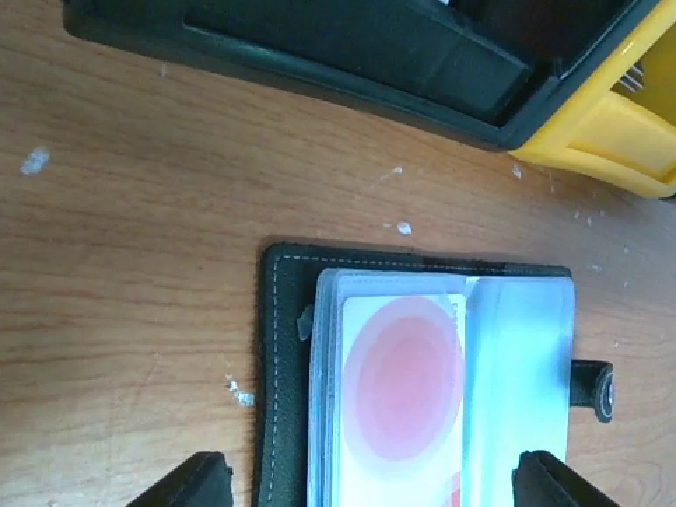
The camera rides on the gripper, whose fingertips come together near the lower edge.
Query: Determine whether the gripper is lined up with the card holder seen at (290, 266) to a tolerance of 47 mm. Answer yes or no.
Result: yes
Query: How much does the wrist need to advance for the fingertips to be even with the card holder seen at (290, 266)? Roughly is fine. Use a full sentence.
Result: Counting only the direction the gripper points, the card holder seen at (290, 266) is ahead of the jaw tips by 60 mm.
